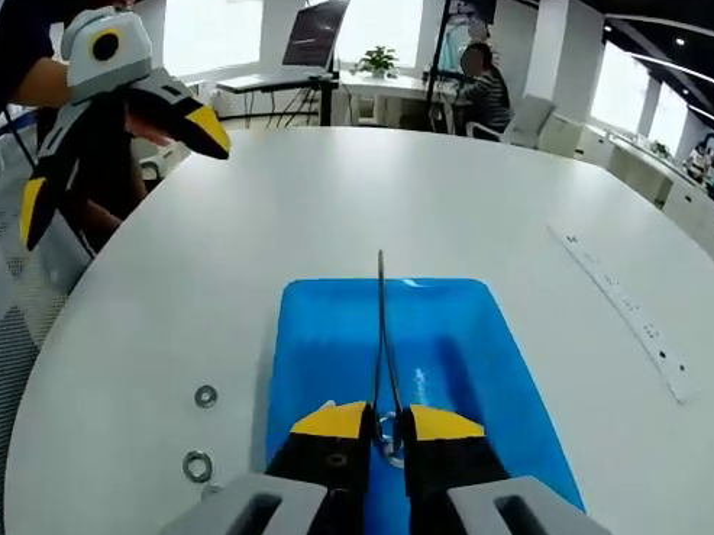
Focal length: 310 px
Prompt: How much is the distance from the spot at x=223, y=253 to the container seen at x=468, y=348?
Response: approx. 9.1 inches

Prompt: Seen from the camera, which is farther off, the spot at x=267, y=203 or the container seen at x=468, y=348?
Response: the spot at x=267, y=203

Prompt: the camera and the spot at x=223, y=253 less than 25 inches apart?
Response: yes

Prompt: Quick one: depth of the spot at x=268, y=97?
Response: approx. 146.0 inches

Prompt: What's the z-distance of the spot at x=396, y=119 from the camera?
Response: approx. 103.9 inches

